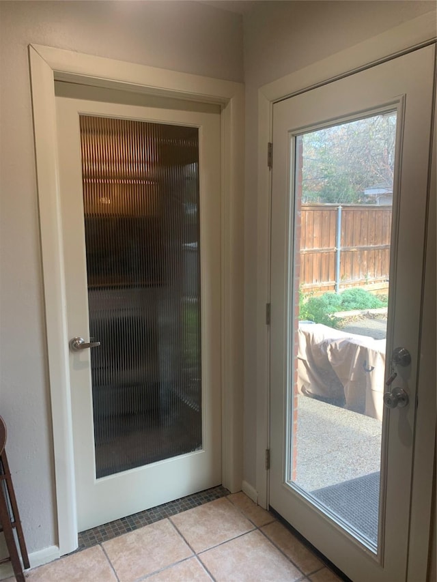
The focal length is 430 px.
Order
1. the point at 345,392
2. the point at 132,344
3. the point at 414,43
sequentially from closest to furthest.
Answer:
the point at 414,43, the point at 345,392, the point at 132,344

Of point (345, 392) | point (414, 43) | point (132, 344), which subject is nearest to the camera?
point (414, 43)

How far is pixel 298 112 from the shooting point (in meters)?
1.86

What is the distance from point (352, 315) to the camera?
174 centimetres

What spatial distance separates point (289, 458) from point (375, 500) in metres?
0.51

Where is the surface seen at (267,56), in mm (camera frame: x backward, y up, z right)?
(-2020, 1108, 230)

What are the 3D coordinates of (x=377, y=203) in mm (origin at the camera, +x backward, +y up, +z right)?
(-1587, 324, 588)

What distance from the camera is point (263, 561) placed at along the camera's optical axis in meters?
1.95

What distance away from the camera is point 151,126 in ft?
6.84

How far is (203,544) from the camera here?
2055 millimetres

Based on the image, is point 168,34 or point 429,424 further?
point 168,34

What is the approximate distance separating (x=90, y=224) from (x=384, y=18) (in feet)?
4.67

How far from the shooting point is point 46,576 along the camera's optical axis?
1.87m

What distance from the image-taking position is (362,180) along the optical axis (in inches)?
64.5

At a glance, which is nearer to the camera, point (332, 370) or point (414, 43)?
point (414, 43)

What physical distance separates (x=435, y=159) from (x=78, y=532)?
2.26 m

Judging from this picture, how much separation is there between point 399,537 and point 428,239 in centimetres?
109

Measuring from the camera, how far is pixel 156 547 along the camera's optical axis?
6.68 ft

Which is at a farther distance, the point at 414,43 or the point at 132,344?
the point at 132,344

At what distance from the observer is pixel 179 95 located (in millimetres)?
2062

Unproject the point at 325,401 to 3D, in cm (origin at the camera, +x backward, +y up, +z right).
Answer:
(-193, -50, 48)

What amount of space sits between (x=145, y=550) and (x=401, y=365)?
58.0 inches

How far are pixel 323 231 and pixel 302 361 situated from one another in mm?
623
